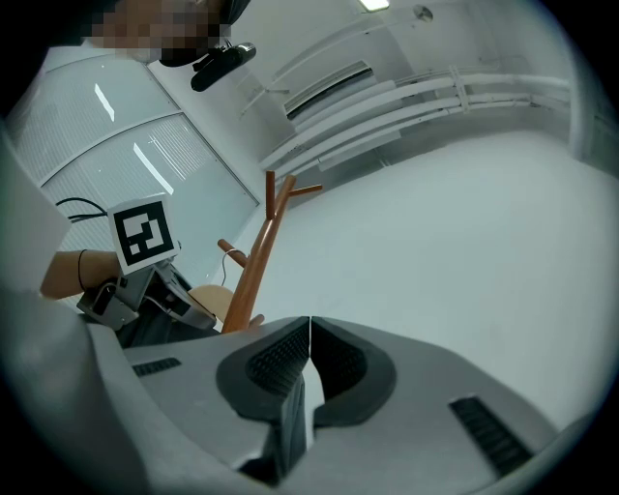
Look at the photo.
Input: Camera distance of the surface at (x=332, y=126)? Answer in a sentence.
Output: From where the picture was taken, the surface at (x=332, y=126) is about 0.92 metres away.
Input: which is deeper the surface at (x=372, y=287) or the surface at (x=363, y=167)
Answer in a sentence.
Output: Out of the surface at (x=372, y=287) and the surface at (x=363, y=167), the one further from the camera is the surface at (x=363, y=167).
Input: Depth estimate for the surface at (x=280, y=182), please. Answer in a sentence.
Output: The z-distance from the camera to the surface at (x=280, y=182) is 1.31 metres.
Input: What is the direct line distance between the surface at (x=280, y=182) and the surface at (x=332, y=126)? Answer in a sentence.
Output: As the crow flies, the surface at (x=280, y=182) to the surface at (x=332, y=126) is 0.67 metres.
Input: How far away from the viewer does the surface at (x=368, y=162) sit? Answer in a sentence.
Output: The distance between the lens and the surface at (x=368, y=162) is 1.25 metres.
